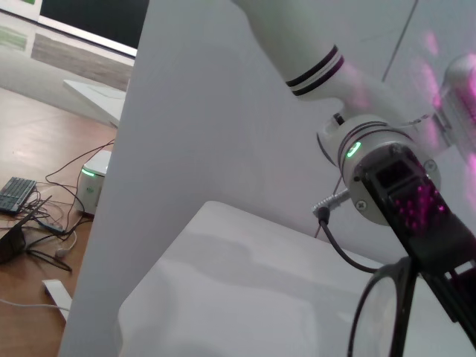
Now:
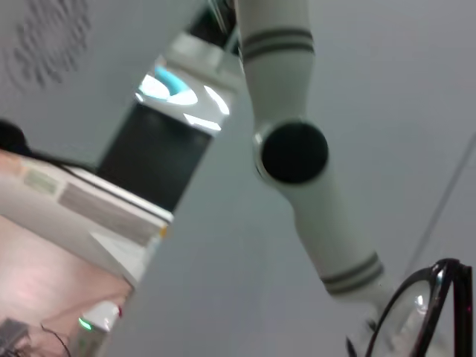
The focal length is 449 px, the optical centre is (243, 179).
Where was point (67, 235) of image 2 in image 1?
[50, 91]
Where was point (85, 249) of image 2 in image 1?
[72, 103]
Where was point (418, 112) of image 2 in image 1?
out of view
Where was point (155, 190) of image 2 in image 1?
[129, 32]
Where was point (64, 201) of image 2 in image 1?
[38, 55]
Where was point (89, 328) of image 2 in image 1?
[93, 176]
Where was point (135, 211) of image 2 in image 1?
[113, 57]
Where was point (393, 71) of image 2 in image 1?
out of view
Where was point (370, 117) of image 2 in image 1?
out of view
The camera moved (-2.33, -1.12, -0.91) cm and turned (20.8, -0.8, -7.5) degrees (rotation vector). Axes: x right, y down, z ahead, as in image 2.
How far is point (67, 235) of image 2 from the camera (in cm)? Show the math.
Same point in image 1: (50, 91)
Lens distortion: small
Without the rotation = (50, 91) rotated by (-20.8, 0.8, 7.5) degrees = (62, 232)
Shift in x = 62 - 67 = -5 px, too small to triangulate
Estimated depth: about 259.9 cm
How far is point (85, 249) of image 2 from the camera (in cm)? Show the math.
Same point in image 1: (72, 103)
Lens distortion: small
Without the rotation = (72, 103) rotated by (-20.8, 0.8, 7.5) degrees = (80, 246)
Shift in x = 80 - 85 = -5 px, too small to triangulate
Estimated depth: about 257.6 cm
